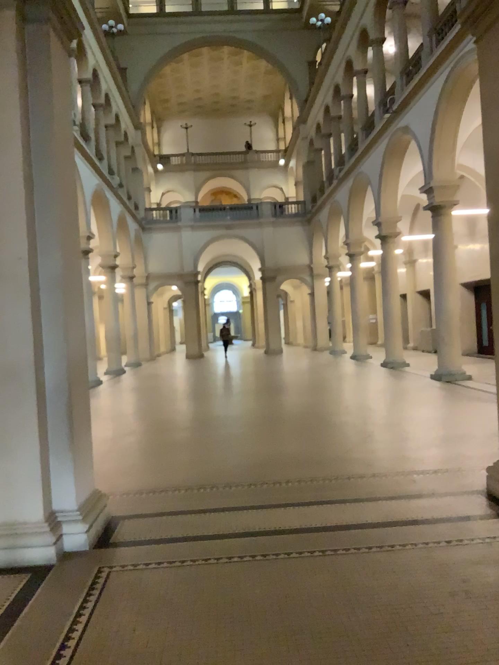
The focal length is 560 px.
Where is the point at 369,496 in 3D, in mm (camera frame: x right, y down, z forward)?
(1061, 1503, 4895)

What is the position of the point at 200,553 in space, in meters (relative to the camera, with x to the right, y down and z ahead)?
(-0.33, 1.57, 3.82)

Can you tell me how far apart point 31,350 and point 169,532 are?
170cm

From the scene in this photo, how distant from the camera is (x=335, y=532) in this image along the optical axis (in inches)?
161

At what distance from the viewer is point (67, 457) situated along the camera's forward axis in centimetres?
425

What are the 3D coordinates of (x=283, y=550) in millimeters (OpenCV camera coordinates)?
(238, 1538, 3797)

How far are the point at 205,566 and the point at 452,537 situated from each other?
5.69 ft

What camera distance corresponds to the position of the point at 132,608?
3.14 m

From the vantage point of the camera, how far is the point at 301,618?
9.62 ft

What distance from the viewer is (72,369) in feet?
13.9

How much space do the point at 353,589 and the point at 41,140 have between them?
3672 millimetres

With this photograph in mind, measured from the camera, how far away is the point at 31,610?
10.3 feet

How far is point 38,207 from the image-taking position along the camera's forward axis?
4051 millimetres

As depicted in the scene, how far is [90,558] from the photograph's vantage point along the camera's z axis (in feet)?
12.6

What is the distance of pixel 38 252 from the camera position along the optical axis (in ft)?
13.3

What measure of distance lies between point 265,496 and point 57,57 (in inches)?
157
